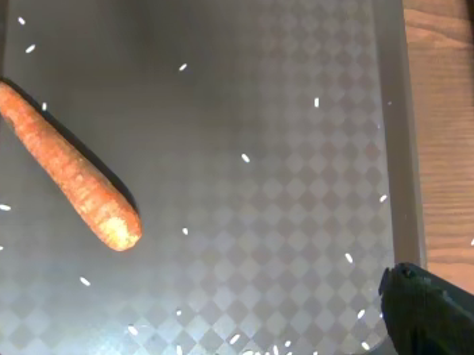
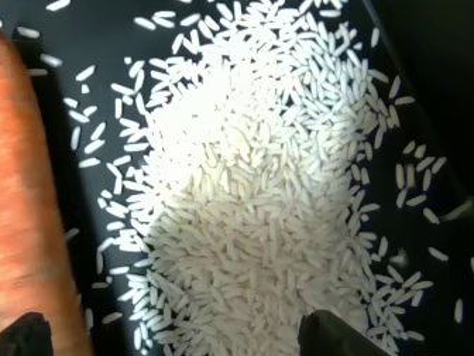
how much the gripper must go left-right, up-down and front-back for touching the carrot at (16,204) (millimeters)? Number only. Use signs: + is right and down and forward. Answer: (-39, -15, 30)
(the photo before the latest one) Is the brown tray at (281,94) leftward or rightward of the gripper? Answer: right
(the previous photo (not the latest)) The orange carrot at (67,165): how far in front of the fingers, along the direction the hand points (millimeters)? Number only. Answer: 150
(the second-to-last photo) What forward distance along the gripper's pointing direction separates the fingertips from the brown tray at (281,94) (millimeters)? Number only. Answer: 225
